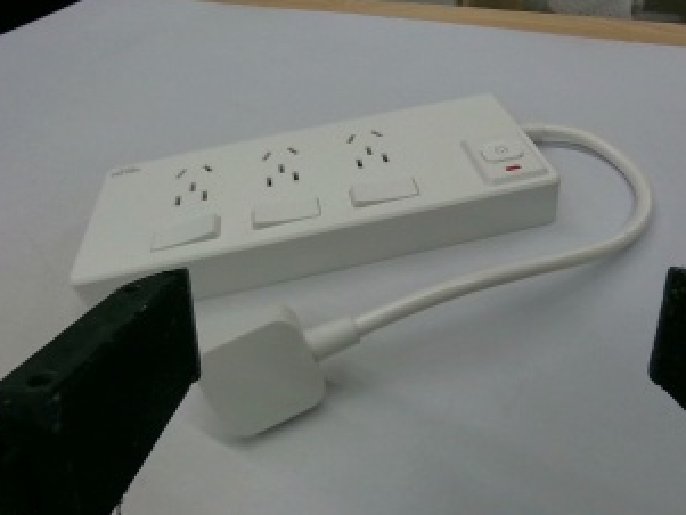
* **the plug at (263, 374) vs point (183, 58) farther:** point (183, 58)
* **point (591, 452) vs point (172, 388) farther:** point (591, 452)
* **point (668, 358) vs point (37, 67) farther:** point (37, 67)
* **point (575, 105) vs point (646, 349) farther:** point (575, 105)
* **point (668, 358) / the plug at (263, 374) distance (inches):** 4.5
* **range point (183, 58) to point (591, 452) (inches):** 16.8
